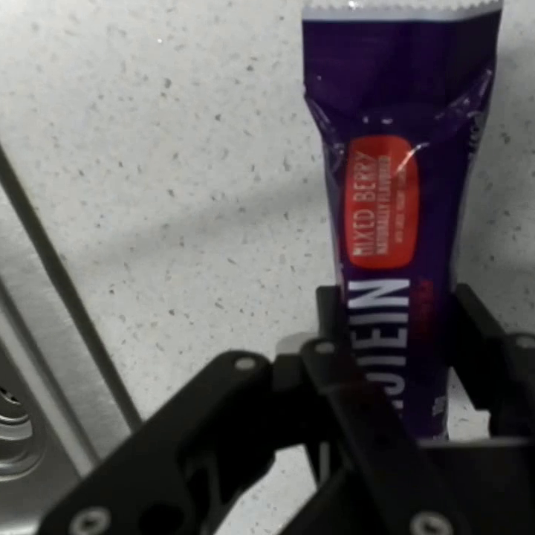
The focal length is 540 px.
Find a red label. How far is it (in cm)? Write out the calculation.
Location: (381, 203)
Endpoints: (381, 135), (381, 269)
Apparent size = 269 − 135 = 134 px
Physical size ≈ 3.5 cm
Depth = focal length × physical size / apparent size = 540 × 3.5 / 134 = 14.1 cm
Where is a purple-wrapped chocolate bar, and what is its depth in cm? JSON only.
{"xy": [397, 60], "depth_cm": 12.3}
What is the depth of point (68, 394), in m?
0.256
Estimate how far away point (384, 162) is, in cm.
13.2
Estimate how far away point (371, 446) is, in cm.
8.5
